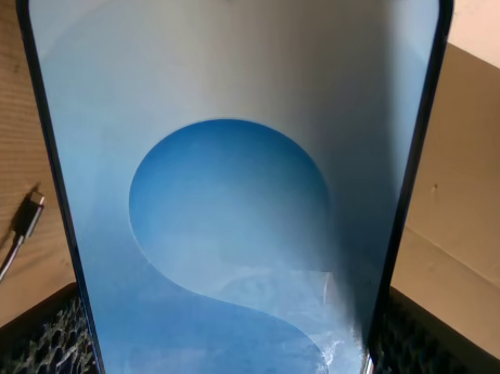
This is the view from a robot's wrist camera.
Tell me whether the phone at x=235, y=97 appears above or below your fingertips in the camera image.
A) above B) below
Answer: A
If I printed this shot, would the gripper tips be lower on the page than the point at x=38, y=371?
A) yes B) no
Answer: B
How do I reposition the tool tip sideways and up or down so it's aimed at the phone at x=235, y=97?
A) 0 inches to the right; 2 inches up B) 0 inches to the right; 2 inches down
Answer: A
